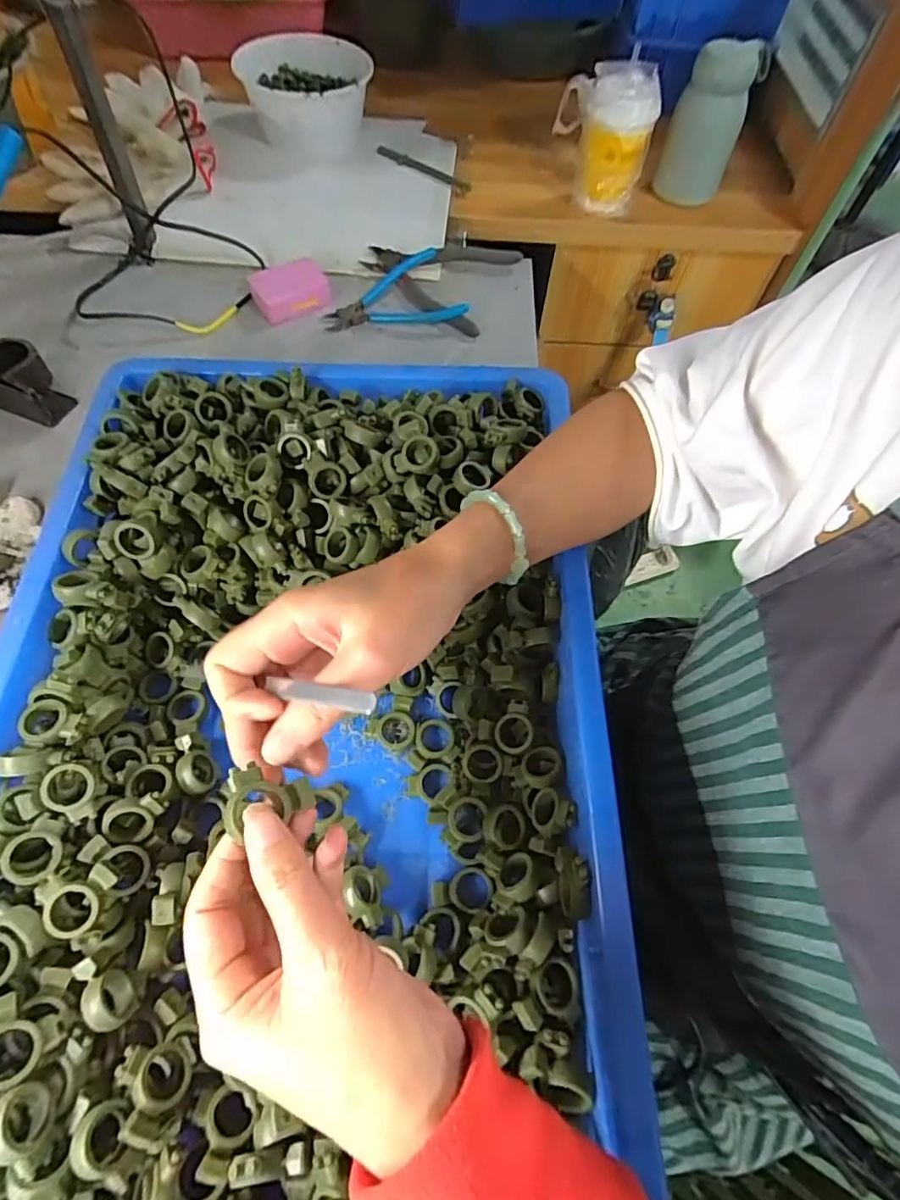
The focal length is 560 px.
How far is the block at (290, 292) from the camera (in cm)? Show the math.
Opposite edges: (253, 302), (328, 280)
Real size: about 8.5 cm
Size in the image = sqrt((328 - 253)^2 + (302 - 280)^2) = 78 px
Distance = focal length * real size / size in the image = 560 * 8.5 / 78 = 61.0 cm
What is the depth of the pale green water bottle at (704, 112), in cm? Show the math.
Opposite edges: (742, 39), (672, 204)
Real size: about 21.0 cm
Size in the image = sqrt((742 - 672)^2 + (204 - 39)^2) = 179 px
Distance = focal length * real size / size in the image = 560 * 21.0 / 179 = 65.7 cm
